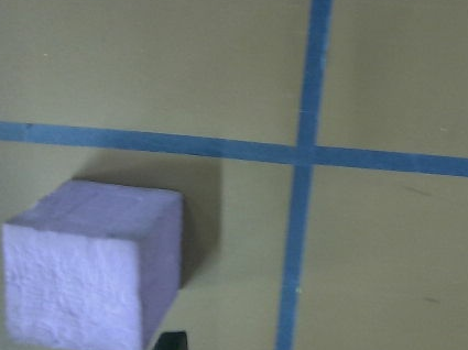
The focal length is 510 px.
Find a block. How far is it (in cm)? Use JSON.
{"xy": [96, 268], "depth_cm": 20.4}
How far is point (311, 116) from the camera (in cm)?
24.9
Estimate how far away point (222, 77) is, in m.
0.245
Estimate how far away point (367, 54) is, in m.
0.240
